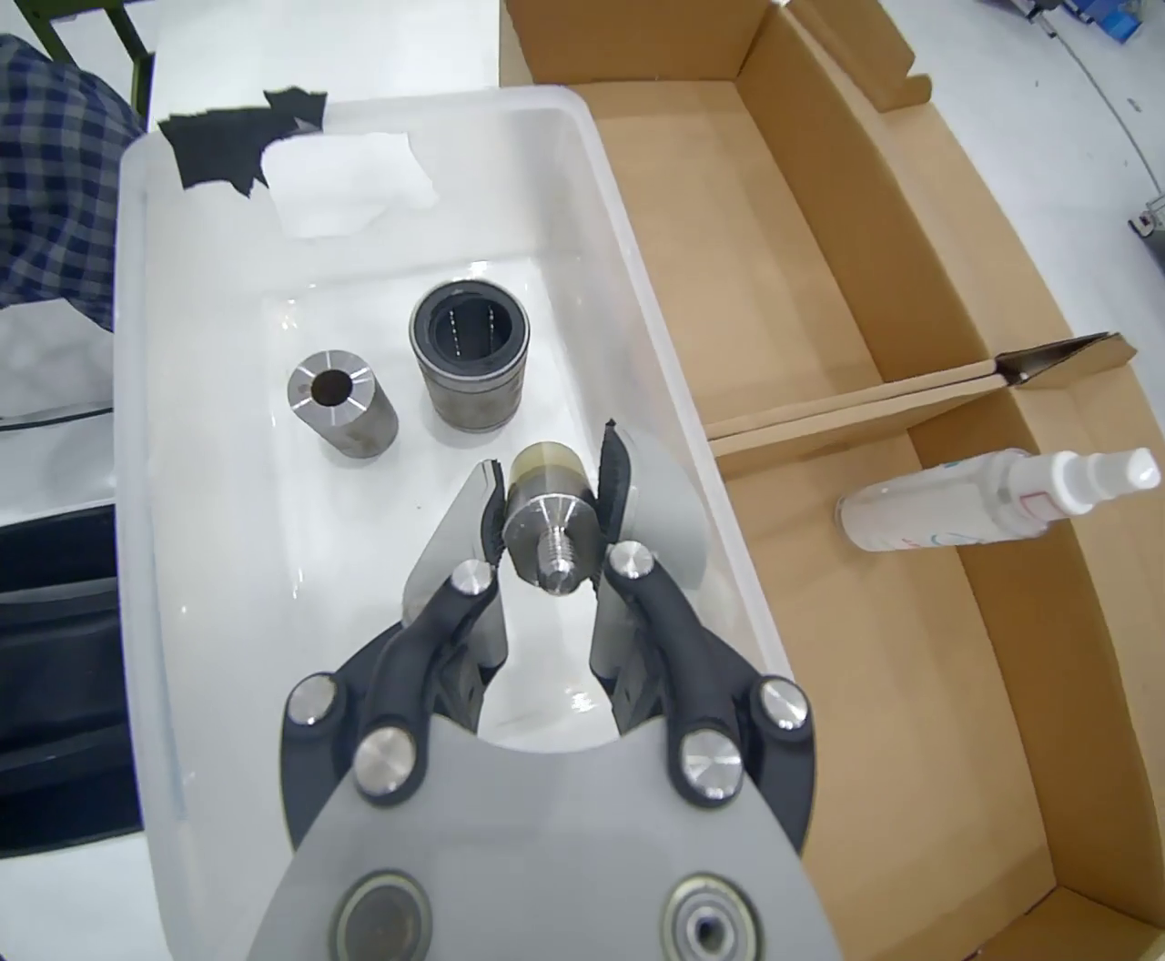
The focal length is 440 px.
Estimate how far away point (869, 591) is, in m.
0.255
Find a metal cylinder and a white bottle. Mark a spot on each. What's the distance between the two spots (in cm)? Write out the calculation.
Metal cylinder: pixel (467, 331), depth ≈ 21.2 cm
White bottle: pixel (1005, 495), depth ≈ 17.0 cm
Difference across the image ≈ 24.5 cm
Depth difference = 21.2 − 17.0 = 4.2 cm
Distance = √(difference across the image² + depth difference²) = √(24.5² + 4.2²) = 24.9 cm
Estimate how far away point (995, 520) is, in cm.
17.4
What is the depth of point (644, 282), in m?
0.177
